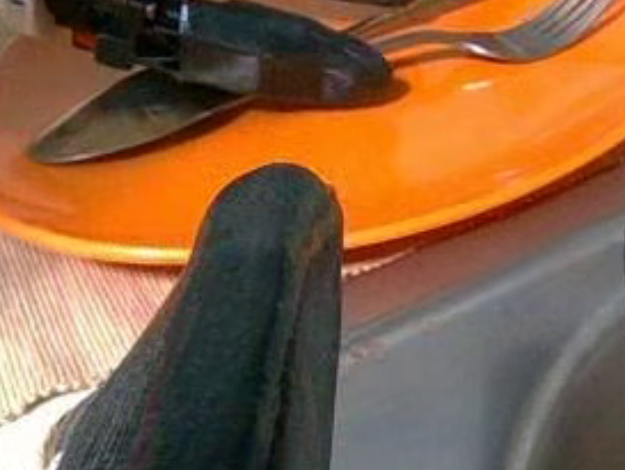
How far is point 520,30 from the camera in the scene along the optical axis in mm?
301

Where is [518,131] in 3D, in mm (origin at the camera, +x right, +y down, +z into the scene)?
(58, -29, 256)

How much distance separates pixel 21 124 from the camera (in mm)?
296

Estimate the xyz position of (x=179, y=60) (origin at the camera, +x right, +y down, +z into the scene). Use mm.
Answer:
(-40, -53, 282)

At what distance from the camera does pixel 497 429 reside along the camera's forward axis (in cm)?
17.8

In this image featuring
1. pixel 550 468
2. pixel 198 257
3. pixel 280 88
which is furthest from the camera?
pixel 280 88

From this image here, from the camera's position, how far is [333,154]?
264 millimetres

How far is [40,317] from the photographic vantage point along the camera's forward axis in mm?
226

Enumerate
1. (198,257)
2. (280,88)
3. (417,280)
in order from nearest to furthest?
(198,257) → (417,280) → (280,88)

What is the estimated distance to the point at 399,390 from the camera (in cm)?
18.9

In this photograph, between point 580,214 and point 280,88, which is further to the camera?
point 280,88

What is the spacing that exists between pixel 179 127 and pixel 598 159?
12.6 centimetres

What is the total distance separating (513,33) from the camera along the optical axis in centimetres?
30.2

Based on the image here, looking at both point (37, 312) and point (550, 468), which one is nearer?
point (550, 468)

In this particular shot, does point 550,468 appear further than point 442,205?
No

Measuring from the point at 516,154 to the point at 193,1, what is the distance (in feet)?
0.358

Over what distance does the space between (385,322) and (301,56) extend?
0.335 ft

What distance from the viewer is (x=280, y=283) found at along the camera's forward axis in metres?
0.077

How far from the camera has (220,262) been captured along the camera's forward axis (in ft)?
0.268

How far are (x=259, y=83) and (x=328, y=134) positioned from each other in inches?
1.06

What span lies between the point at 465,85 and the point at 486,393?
0.127 m

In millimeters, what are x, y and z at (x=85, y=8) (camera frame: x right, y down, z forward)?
(-68, -68, 279)

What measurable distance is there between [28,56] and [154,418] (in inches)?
11.44
